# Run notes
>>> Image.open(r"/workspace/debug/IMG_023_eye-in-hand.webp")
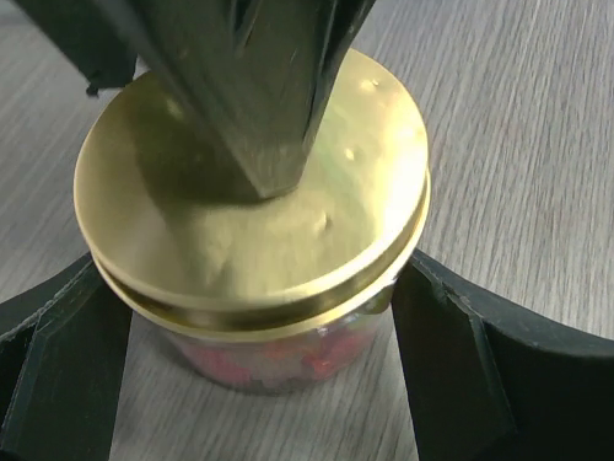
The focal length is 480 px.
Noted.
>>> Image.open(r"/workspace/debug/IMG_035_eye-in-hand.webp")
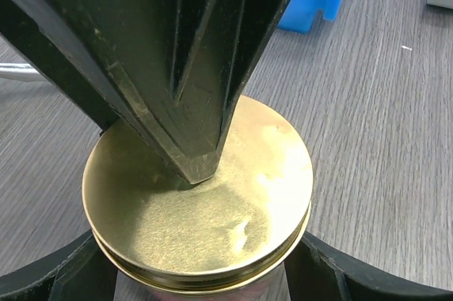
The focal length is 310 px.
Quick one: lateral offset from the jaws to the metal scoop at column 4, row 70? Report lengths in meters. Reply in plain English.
0.136 meters left to line up with the metal scoop at column 4, row 70.
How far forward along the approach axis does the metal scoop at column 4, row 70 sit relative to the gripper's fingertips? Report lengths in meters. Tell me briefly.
Close to 0.117 meters.
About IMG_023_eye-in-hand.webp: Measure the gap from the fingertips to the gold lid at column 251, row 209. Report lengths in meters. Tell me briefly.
Close to 0.052 meters.
